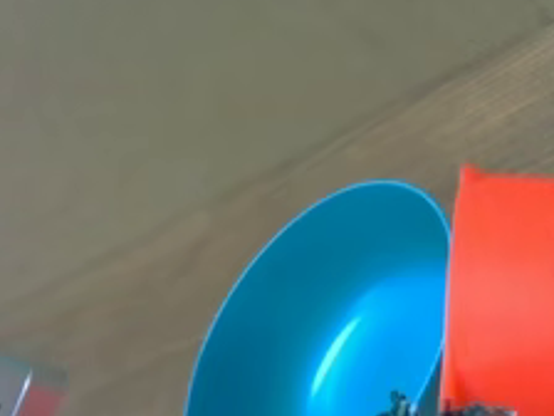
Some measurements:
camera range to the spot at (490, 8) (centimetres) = 55.2
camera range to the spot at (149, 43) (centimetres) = 64.5
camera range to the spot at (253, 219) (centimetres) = 70.8
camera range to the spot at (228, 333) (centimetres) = 44.2
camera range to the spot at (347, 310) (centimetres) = 45.1
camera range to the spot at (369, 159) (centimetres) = 62.5
